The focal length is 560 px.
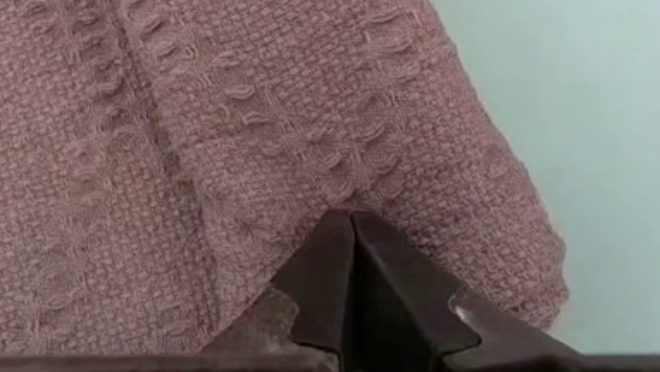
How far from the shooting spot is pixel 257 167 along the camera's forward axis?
0.357ft

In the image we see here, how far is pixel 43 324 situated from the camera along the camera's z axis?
11.7cm

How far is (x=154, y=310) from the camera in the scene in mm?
119

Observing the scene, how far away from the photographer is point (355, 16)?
0.341ft

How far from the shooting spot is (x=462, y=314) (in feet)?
0.23

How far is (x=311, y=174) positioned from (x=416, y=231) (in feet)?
0.07

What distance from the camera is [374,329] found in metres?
0.09

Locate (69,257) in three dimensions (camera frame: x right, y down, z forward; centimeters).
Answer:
(-5.8, 1.6, 12.3)

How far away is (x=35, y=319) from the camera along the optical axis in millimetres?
117

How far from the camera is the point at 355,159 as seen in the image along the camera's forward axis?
0.344ft

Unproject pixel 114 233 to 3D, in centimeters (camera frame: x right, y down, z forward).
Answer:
(-4.9, 1.1, 12.4)

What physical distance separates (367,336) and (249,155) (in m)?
0.04

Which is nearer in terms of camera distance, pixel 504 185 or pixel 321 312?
pixel 321 312

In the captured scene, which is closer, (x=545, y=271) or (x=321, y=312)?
(x=321, y=312)

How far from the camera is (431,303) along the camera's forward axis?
0.07m

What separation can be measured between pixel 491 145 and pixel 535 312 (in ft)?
0.10

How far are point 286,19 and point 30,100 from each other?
6.7cm

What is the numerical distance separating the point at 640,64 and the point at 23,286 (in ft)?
0.48

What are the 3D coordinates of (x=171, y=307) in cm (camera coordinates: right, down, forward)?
(-3.4, 2.6, 11.9)

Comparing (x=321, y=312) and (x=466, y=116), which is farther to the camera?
(x=466, y=116)

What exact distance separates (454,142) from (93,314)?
83mm
